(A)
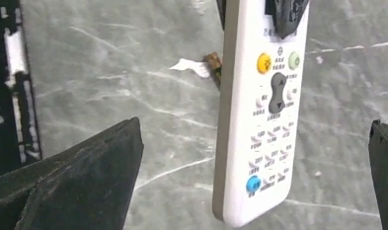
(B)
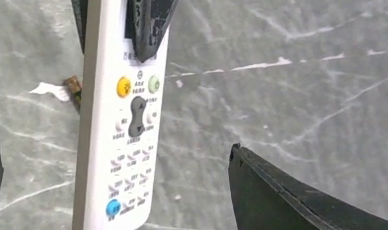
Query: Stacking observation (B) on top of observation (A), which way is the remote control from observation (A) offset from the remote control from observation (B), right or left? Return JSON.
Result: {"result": "right"}
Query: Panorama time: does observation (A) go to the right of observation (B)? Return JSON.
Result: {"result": "no"}
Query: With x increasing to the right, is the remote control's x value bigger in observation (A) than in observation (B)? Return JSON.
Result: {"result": "yes"}
